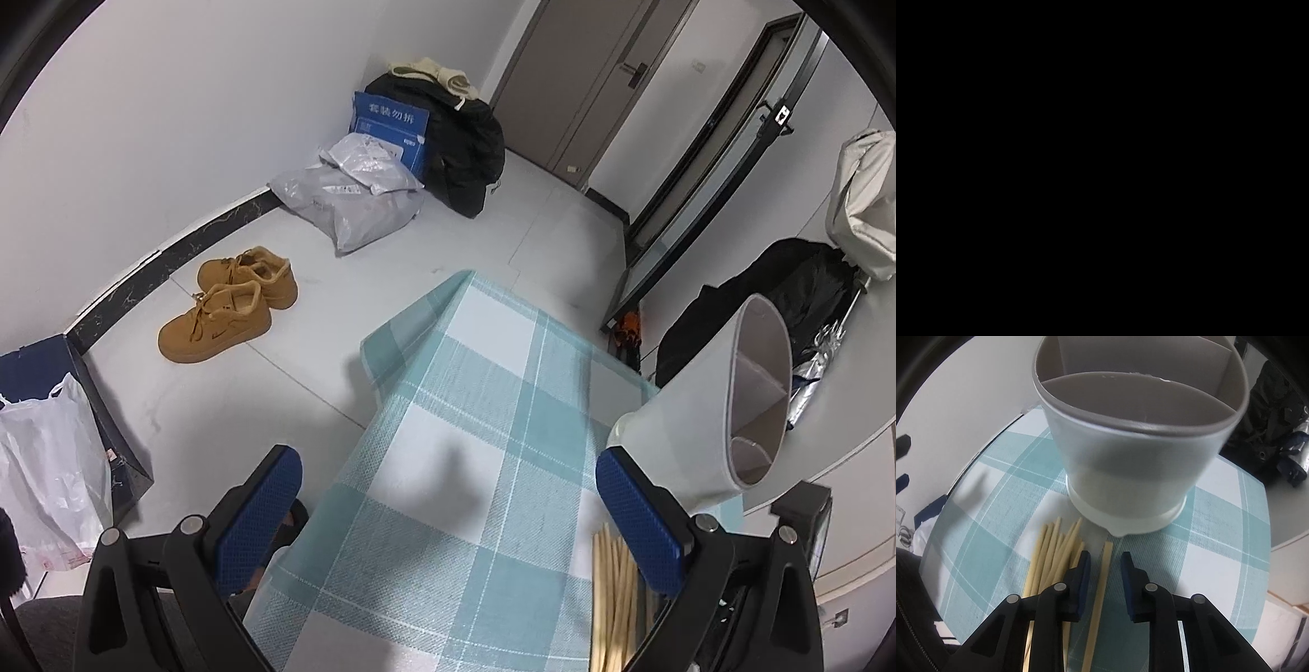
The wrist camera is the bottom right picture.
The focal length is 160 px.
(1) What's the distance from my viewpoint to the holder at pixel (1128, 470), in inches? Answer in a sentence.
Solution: The holder at pixel (1128, 470) lies at roughly 2.6 in from the camera.
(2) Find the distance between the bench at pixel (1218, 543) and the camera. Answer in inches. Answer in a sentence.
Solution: Seen from the camera, the bench at pixel (1218, 543) lies at a depth of 5.1 in.
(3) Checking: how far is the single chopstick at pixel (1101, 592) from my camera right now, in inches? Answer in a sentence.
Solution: The single chopstick at pixel (1101, 592) lies at roughly 4.4 in from the camera.
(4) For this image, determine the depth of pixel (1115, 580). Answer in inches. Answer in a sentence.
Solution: The depth of pixel (1115, 580) is 4.6 in.
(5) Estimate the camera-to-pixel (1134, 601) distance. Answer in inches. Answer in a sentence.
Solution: From the lens, pixel (1134, 601) is about 2.8 in away.
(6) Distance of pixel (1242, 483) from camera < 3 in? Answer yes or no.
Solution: no
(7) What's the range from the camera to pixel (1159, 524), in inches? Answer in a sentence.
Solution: Pixel (1159, 524) has a depth from the camera of 4.9 in.
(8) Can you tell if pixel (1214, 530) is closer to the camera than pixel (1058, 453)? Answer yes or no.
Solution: yes
